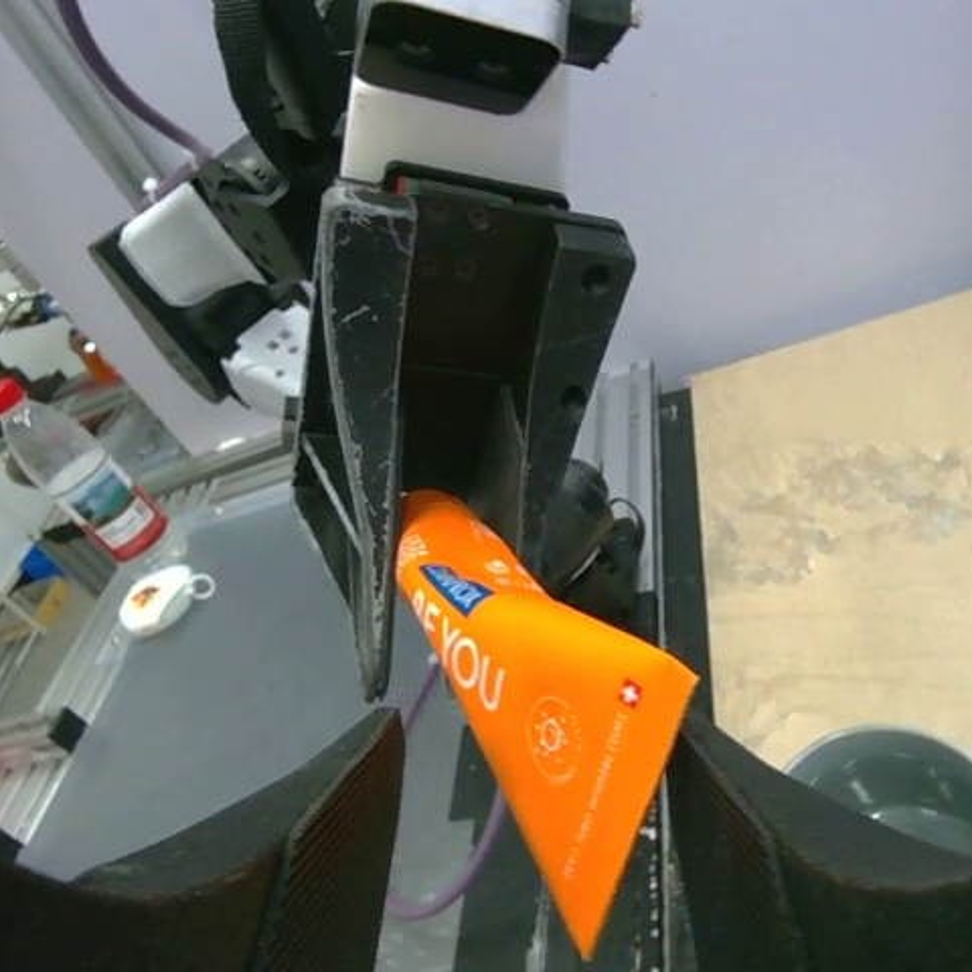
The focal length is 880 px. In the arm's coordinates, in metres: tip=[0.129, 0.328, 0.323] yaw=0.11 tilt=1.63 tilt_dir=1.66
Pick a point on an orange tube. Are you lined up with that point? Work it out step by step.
Orange tube: at (572, 693)
Where the gripper would land if lowered straight down: (537, 718)
Gap right in the image ~ 0.008 m
Gap up in the image ~ 0.000 m
Image right, in the arm's axes = (cos(yaw), sin(yaw)) = (cos(0.11), sin(0.11)) = (0.994, 0.110)
Image up, in the arm's axes = (-sin(yaw), cos(yaw)) = (-0.110, 0.994)
Move = gap right * image right + gap up * image up = 0.008 * (0.994, 0.110) + 0.000 * (-0.110, 0.994) = (0.008, 0.001) m
Goal = tip + move = (0.129, 0.328) + (0.008, 0.001) = (0.137, 0.329) m
Distance to move = sqrt(0.008**2 + 0.001**2) = 0.008 m
Lined up (within 0.02 m)? 0.008 < 0.02, so yes
